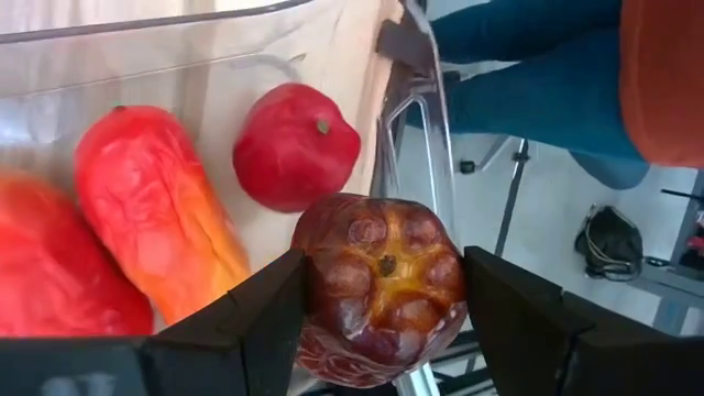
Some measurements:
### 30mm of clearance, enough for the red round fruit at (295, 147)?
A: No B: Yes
A

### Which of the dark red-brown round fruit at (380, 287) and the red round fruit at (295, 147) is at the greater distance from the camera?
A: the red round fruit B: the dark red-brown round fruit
A

